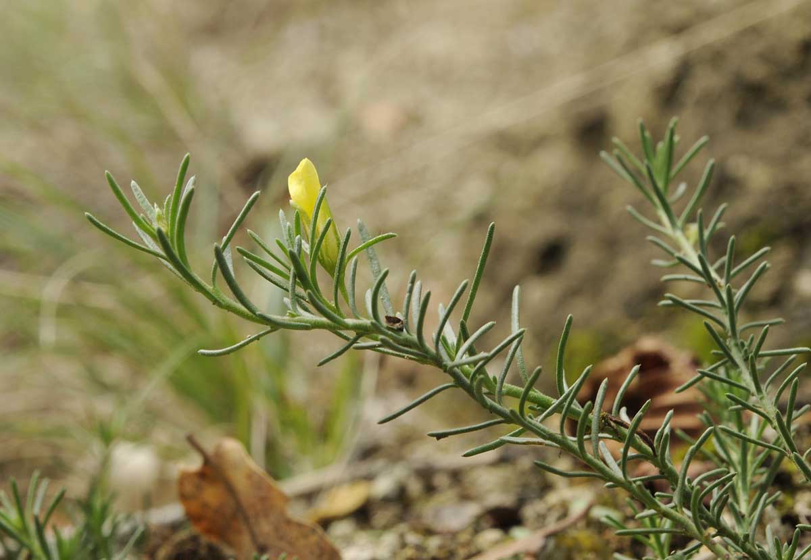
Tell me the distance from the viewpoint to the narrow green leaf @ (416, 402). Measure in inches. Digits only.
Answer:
6.9
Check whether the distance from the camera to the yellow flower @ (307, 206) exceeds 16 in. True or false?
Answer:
False.
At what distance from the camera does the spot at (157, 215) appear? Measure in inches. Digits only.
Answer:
7.1
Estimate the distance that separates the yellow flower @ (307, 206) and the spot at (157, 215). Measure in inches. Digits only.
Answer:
1.0
